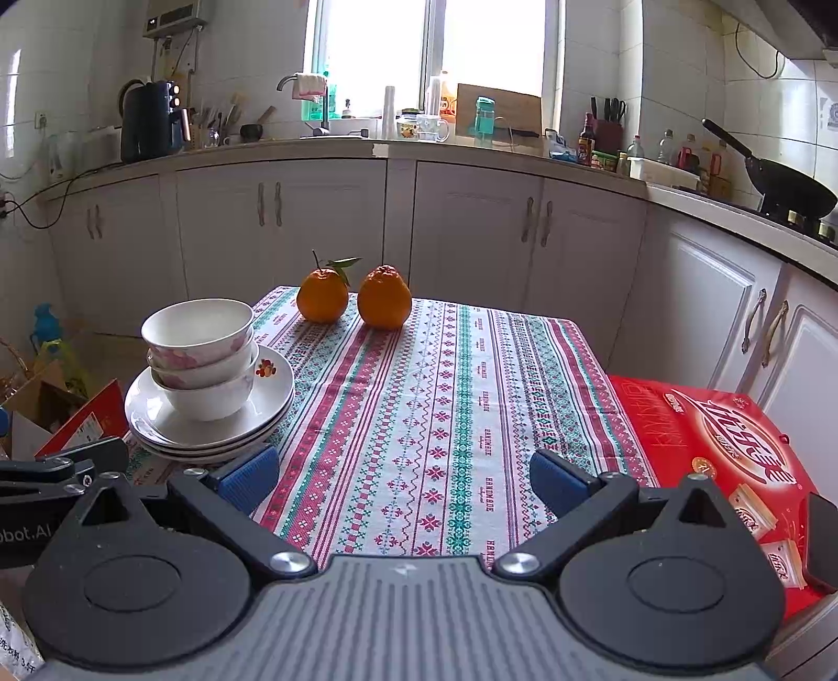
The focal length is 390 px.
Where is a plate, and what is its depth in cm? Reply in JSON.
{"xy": [155, 421], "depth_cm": 32.8}
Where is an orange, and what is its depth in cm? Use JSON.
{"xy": [385, 304], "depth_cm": 55.2}
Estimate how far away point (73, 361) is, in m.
0.964
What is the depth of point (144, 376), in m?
0.355
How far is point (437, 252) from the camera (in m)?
1.180
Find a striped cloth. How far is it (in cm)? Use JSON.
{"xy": [406, 438], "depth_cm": 38.3}
